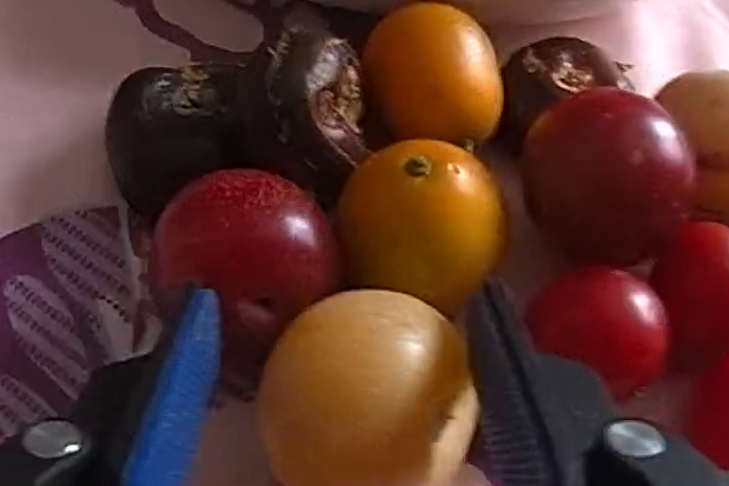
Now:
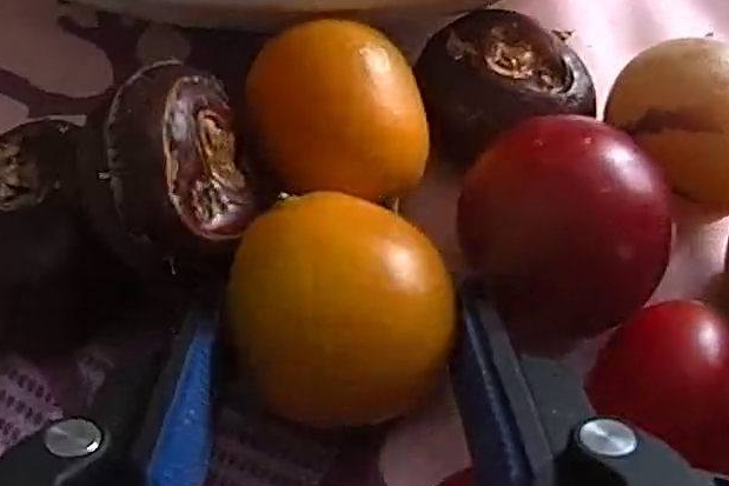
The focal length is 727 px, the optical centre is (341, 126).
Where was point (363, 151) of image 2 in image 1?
[452, 100]
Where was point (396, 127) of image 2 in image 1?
[478, 87]
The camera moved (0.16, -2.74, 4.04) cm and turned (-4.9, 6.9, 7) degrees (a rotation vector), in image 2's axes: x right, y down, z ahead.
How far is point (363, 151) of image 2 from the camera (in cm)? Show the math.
Match in image 1: (452, 100)
Lens distortion: small
Corrected for the turn = (452, 100) rotated by (4.9, -6.9, -7) degrees = (356, 30)
Parallax in y = 30 − 151 = -121 px
Pixels from centre = 30 − 126 = -96 px
Depth = (focal length × move down − pixels from centre × move ahead) ÷ parallax = (727 × (-2.74) − (-96) × 4.04) ÷ (-121) = (-1991.98 − (-387.84)) ÷ (-121) = -1604.14 ÷ (-121) = 13.3 cm
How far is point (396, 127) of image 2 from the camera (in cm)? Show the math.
Match in image 1: (478, 87)
Lens distortion: small
Corrected for the turn = (478, 87) rotated by (4.9, -6.9, -7) degrees = (380, 14)
Parallax in y = 14 − 127 = -113 px
Pixels from centre = 14 − 126 = -112 px
Depth = (focal length × move down − pixels from centre × move ahead) ÷ parallax = (727 × (-2.74) − (-112) × 4.04) ÷ (-113) = (-1991.98 − (-452.48)) ÷ (-113) = -1539.5 ÷ (-113) = 13.6 cm
